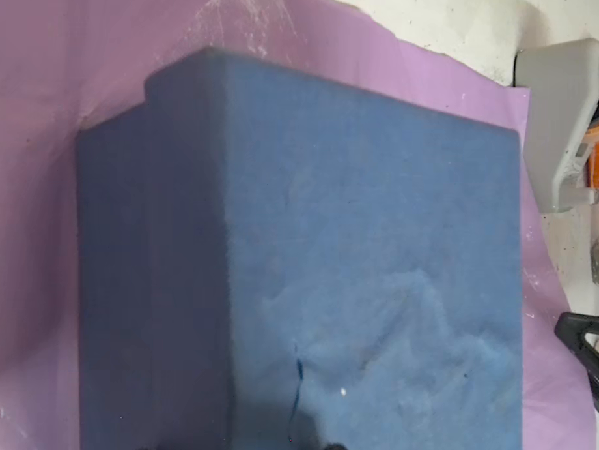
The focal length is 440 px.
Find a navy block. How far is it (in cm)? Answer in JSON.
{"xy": [301, 225], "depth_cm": 8.5}
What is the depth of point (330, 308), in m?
0.091
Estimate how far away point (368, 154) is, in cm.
9.8
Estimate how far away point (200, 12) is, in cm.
15.9
